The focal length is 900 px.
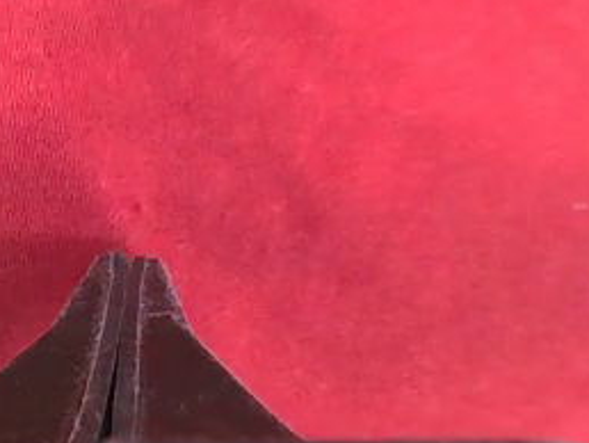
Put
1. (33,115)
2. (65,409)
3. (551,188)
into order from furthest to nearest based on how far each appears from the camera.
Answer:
1. (551,188)
2. (33,115)
3. (65,409)

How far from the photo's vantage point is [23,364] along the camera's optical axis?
9.7 centimetres

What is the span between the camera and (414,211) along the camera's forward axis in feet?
0.597

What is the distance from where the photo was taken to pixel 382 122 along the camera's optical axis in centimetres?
17.0

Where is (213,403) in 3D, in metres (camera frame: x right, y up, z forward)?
(-0.008, -0.017, 0.087)

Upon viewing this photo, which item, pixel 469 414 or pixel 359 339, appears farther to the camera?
pixel 469 414

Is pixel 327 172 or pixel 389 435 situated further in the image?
pixel 389 435

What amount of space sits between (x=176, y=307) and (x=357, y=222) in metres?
0.064

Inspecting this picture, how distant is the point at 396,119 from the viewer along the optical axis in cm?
17.1

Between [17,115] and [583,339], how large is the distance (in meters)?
0.140

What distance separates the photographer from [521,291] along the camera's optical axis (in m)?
0.202

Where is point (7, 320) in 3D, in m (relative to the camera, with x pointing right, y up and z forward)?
(-0.051, -0.018, 0.157)

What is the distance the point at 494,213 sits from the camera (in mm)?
190

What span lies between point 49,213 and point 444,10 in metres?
0.080

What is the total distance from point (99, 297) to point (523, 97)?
9.9 centimetres

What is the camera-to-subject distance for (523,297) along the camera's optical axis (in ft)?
0.666

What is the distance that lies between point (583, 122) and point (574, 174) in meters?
0.012

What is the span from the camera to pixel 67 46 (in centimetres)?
14.1

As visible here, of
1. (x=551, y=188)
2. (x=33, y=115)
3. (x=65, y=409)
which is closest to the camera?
(x=65, y=409)

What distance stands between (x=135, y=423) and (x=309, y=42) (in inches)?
3.64

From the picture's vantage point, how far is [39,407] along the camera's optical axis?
8.5cm

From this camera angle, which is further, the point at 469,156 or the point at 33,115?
the point at 469,156

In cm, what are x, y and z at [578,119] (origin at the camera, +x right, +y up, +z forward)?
(5.7, 2.1, 18.8)
